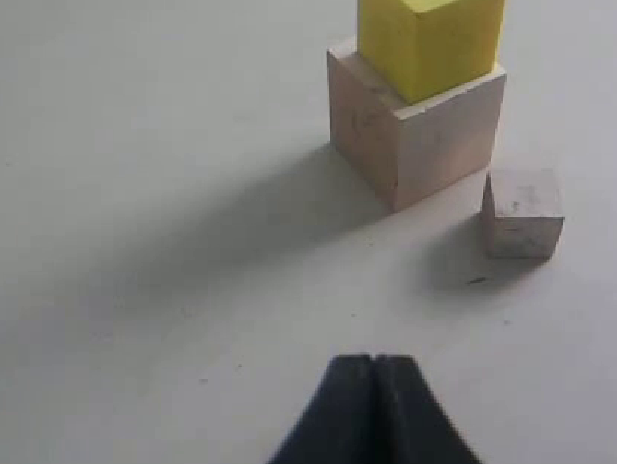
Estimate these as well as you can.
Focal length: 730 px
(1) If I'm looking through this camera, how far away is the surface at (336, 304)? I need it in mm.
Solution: 426
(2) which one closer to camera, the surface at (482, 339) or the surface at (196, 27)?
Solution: surface at (482, 339)
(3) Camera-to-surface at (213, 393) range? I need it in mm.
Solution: 394
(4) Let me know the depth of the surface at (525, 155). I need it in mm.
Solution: 494
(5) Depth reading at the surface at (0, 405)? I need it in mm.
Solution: 398
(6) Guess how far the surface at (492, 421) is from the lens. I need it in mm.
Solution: 373
